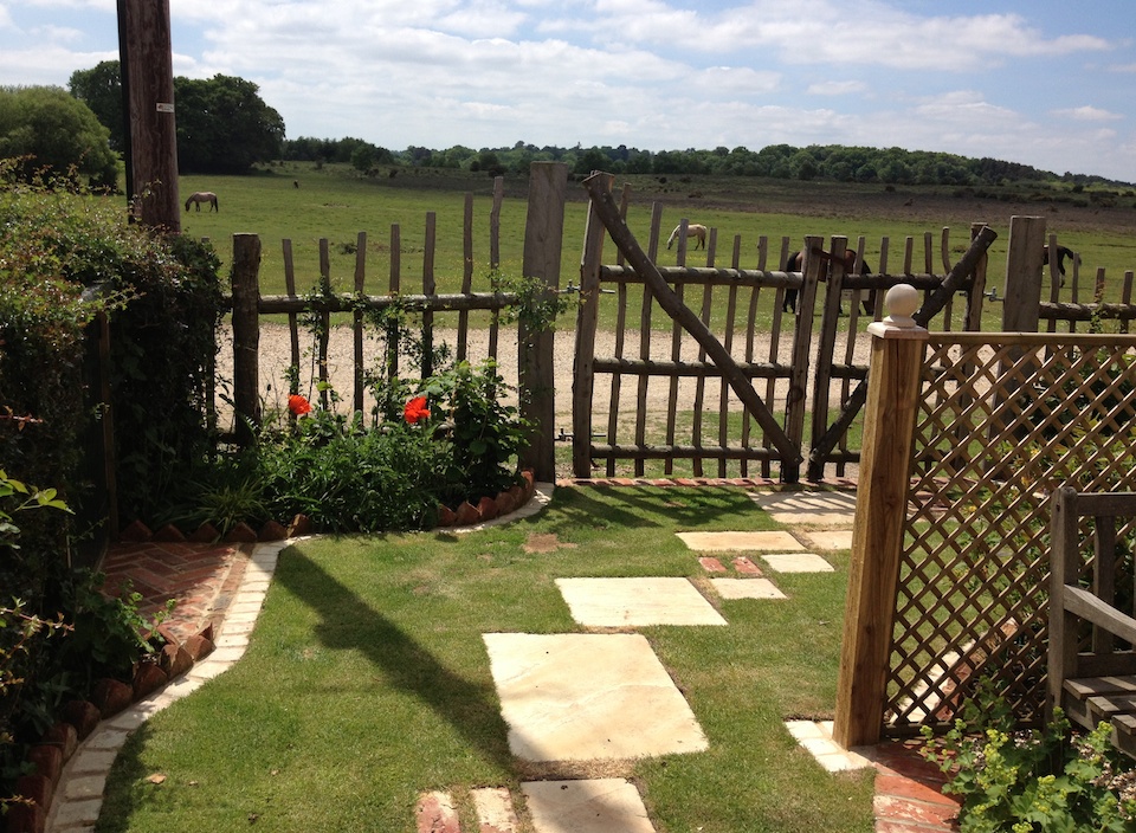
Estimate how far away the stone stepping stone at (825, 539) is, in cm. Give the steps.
Endpoints: (805, 538), (852, 537)
Actual size ≈ 29.8 cm
Apparent size = √((852 - 805)² + (538 - 537)²) = 47 px
Focal length ≈ 980 px
Depth = focal length · actual size / apparent size = 980 · 29.8 / 47 = 621.4 cm
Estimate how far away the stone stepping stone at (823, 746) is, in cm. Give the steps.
Endpoints: (784, 723), (872, 766)
Actual size ≈ 35.1 cm
Apparent size = √((872 - 784)² + (766 - 723)²) = 98 px
Depth = focal length · actual size / apparent size = 980 · 35.1 / 98 = 351.0 cm
